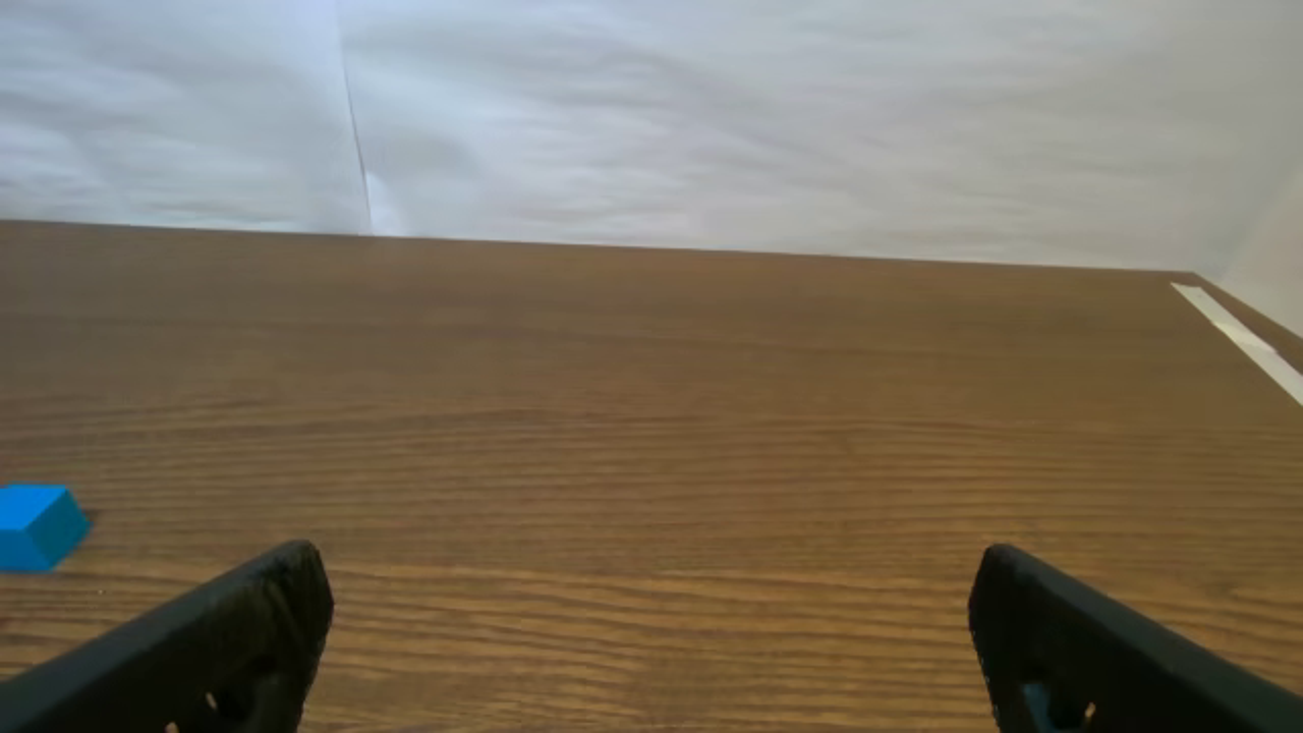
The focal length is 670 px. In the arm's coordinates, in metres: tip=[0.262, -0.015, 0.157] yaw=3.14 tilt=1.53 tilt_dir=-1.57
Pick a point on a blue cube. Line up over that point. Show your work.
Blue cube: pixel (37, 524)
Going straight down, the gripper lands: below the image
Gap right in the image ≈ -0.262 m
Gap up in the image ≈ 0.138 m
Image right, in the arm's axes = (cos(yaw), sin(yaw)) = (cos(3.14), sin(3.14)) = (-1.000, 0.002)
Image up, in the arm's axes = (-sin(yaw), cos(yaw)) = (-0.002, -1.000)
Move = gap right · image right + gap up · image up = -0.262 · (-1.000, 0.002) + 0.138 · (-0.002, -1.000) = (0.262, -0.139) m
New position = tip + move = (0.262, -0.015) + (0.262, -0.139) = (0.524, -0.154) m
Length of the move = √(0.262² + (-0.139)²) = 0.297 m
Lined up to begin with (within 0.02 m)? 0.297 ≥ 0.02, so no
